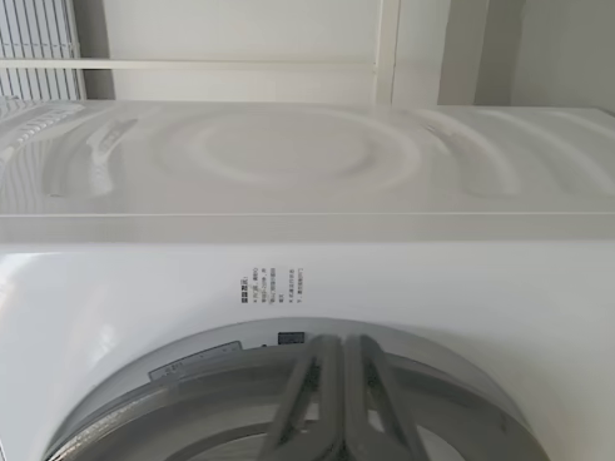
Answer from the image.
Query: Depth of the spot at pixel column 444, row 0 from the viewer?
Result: roughly 110.6 cm
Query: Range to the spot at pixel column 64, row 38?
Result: roughly 111.8 cm
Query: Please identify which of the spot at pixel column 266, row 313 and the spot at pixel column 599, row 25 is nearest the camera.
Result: the spot at pixel column 266, row 313
